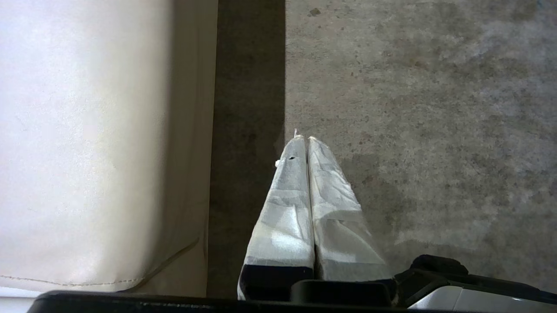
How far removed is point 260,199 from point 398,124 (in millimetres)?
353

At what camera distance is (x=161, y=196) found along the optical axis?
20.1 cm

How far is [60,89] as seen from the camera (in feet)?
0.601

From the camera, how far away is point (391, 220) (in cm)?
61.8

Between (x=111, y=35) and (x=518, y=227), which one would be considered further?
(x=518, y=227)

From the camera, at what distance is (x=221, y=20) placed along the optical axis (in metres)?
0.645

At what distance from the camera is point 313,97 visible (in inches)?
25.05

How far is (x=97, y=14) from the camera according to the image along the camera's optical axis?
190mm

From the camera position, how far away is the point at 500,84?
654 mm

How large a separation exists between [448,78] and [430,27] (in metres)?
0.131

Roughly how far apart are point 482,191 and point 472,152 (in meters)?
0.089

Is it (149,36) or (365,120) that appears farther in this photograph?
(365,120)

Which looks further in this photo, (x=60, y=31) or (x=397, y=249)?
(x=397, y=249)

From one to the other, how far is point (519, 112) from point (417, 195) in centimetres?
31.6

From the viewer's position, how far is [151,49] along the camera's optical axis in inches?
7.85

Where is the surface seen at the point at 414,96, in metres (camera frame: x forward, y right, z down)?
(0.644, 0.313, -0.155)

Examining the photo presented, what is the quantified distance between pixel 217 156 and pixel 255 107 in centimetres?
13.8

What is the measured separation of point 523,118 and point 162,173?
79.8cm

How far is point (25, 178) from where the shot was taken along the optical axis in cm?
17.8

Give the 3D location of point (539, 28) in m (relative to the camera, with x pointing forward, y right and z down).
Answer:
(0.670, 0.624, -0.326)

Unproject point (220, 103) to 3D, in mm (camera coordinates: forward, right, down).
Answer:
(625, -129, -134)
